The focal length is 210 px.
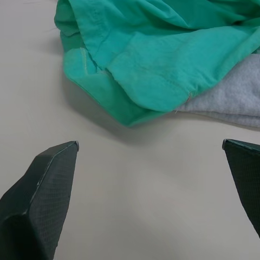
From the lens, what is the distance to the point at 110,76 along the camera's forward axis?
0.202m

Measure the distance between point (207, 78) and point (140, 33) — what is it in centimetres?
11.5

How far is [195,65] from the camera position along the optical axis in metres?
0.200

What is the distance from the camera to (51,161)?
0.231 ft

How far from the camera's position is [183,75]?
0.193 m

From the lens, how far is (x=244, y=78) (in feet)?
0.652

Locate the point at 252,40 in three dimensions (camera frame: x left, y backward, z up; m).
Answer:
(-0.121, -0.211, 0.089)

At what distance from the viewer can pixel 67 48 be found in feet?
0.867

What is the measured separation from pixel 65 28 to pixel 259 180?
0.884 feet

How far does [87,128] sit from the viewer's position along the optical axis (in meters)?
0.194

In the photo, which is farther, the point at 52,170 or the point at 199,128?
the point at 199,128

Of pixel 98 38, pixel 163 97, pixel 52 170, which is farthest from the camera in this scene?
pixel 98 38

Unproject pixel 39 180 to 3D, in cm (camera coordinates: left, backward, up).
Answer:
(2.7, -6.2, -1.5)

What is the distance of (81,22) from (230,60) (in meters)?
0.164

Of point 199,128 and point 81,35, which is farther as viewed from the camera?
point 81,35

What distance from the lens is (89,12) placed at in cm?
23.3

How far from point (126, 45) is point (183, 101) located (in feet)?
0.388

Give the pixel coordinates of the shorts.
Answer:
[171,49]
